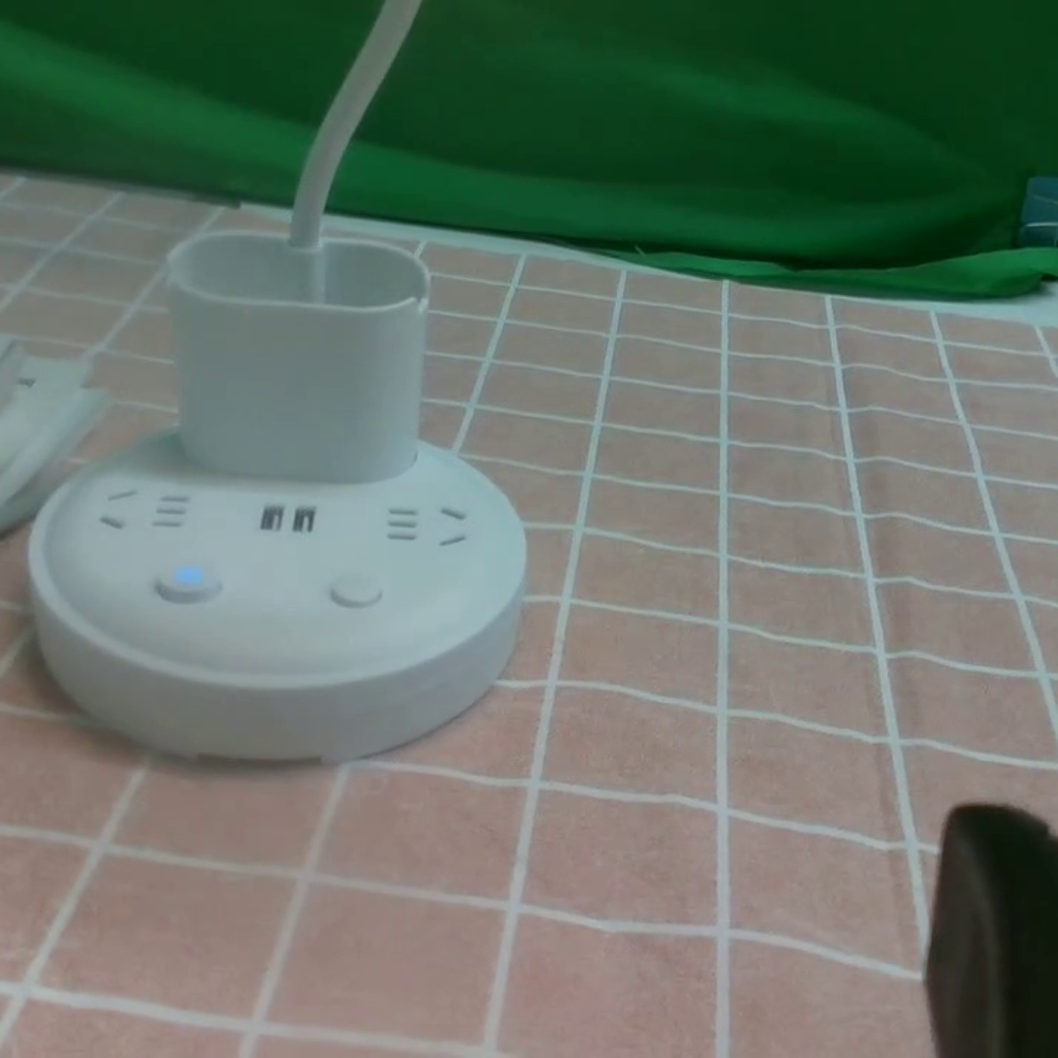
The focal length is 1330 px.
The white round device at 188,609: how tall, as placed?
approx. 3.3 cm
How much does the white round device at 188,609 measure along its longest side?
approx. 12.7 cm
